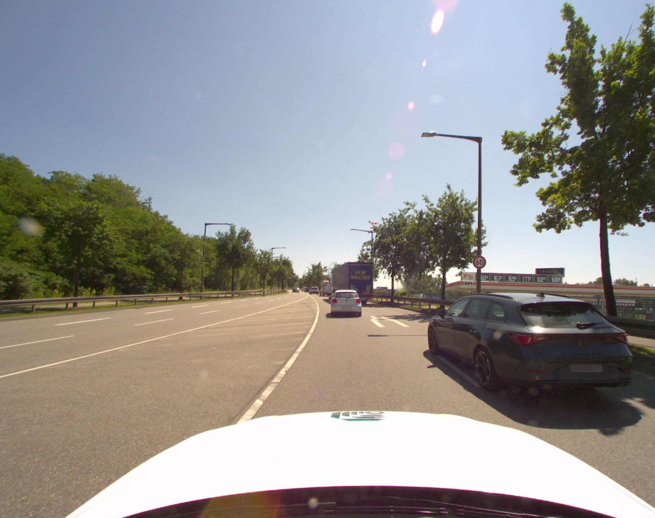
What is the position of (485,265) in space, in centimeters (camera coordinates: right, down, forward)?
(724, 30, 1450)

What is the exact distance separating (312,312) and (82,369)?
48.7 ft

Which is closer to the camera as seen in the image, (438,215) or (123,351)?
(123,351)

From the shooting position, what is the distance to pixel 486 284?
121ft

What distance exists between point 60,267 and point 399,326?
3013 cm

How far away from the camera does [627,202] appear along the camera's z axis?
707 cm

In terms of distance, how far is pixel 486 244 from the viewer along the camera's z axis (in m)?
18.6

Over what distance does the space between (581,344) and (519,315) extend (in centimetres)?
76

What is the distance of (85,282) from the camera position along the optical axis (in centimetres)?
3068

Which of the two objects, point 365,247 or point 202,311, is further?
point 365,247

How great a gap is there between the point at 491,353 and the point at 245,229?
43.2 metres

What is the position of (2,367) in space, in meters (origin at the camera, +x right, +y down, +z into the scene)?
(-6.25, 2.11, 6.74)

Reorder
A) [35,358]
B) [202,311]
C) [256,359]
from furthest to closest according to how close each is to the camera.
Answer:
[202,311]
[35,358]
[256,359]

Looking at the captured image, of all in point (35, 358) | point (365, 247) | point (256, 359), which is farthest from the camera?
point (365, 247)

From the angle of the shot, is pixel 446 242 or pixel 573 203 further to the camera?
pixel 446 242

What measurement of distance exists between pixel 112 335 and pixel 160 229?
1208 inches

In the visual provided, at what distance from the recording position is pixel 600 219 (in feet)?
25.4

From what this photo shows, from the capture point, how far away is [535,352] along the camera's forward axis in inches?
146

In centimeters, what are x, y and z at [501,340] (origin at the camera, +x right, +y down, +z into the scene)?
(241, 111, 427)

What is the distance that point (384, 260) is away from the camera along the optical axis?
3454cm

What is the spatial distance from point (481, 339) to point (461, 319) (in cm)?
89

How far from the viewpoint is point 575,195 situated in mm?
8484

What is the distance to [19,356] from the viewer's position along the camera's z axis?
8.00 m
